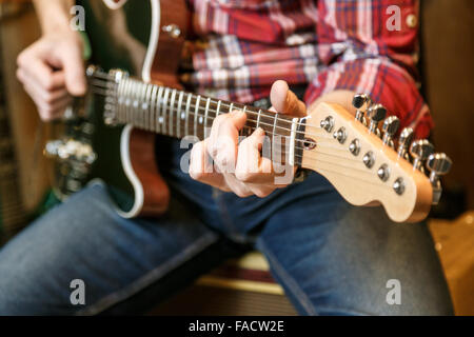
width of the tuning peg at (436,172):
1.5 cm.
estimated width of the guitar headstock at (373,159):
9.4 cm.
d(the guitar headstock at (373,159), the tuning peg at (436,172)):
6.2 cm.
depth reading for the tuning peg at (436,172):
75.7 cm.
